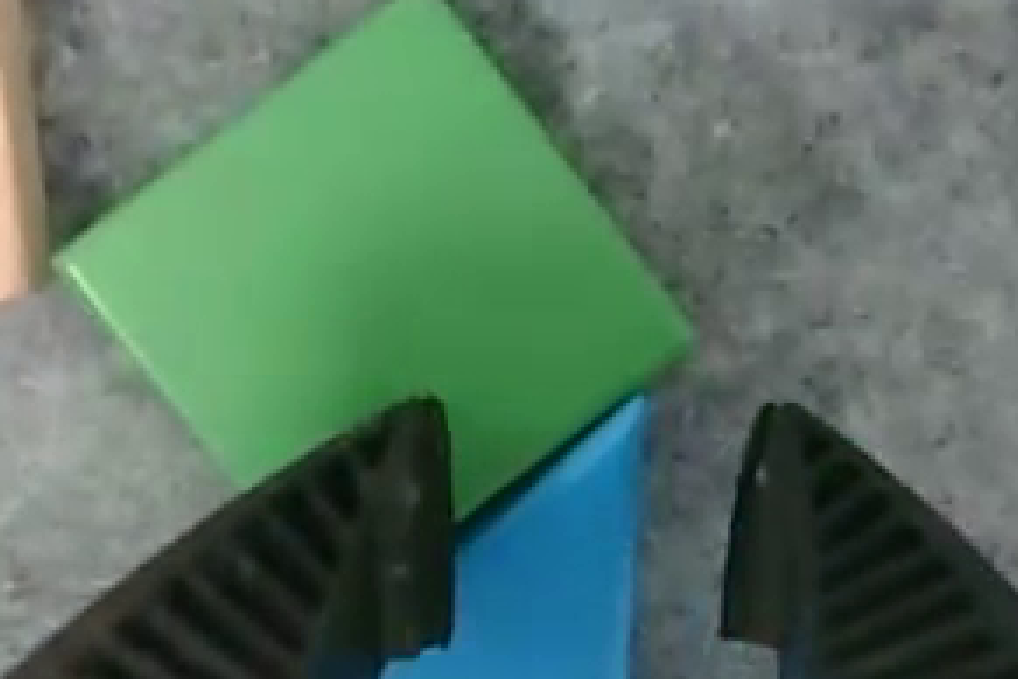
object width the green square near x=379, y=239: 35 mm
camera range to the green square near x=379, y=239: 120 mm
